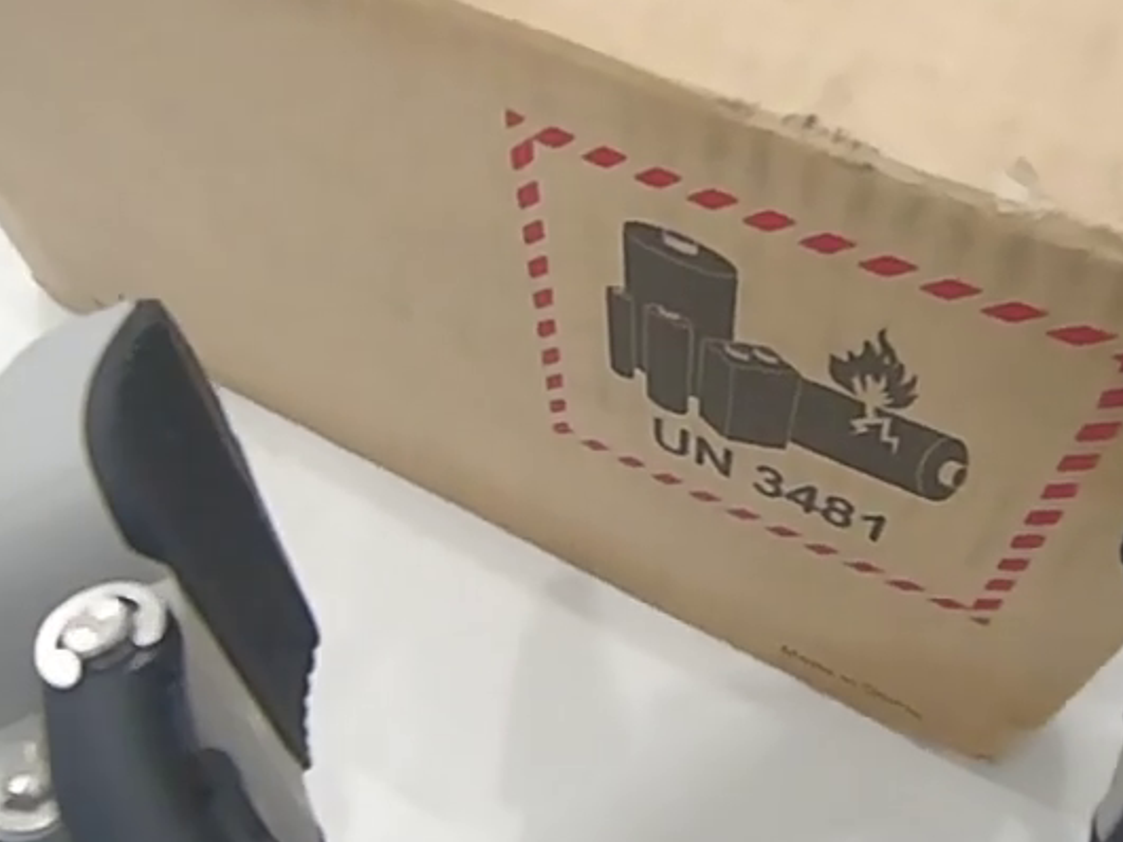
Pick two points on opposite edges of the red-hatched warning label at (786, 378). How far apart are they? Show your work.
Actual span ~ 9.3 cm
Endpoints: (527, 282), (1082, 488)
Span in the image = sqrt((1082 - 527)**2 + (488 - 282)**2) = 592 px
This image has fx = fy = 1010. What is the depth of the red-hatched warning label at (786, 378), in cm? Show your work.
Distance = focal length * actual span / span in the image = 1010 * 9.3 / 592 = 15.9 cm
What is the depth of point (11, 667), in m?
0.08
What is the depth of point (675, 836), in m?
0.22
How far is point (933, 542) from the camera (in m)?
0.18
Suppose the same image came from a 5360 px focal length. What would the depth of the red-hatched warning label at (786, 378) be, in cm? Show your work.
Distance = focal length * actual span / span in the image = 5360 * 9.3 / 592 = 84.2 cm
